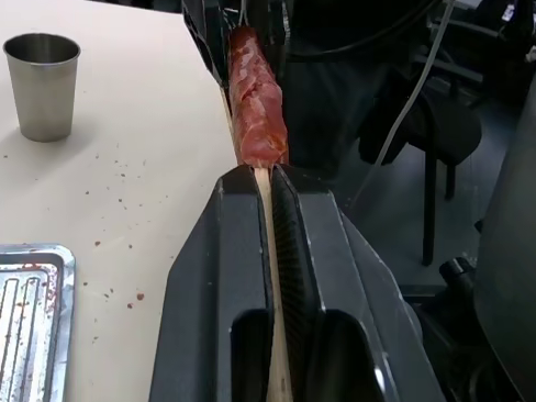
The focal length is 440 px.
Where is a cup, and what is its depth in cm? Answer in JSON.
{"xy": [42, 87], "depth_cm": 34.5}
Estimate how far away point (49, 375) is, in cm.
21.4
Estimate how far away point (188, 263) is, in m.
0.068
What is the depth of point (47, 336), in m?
0.230
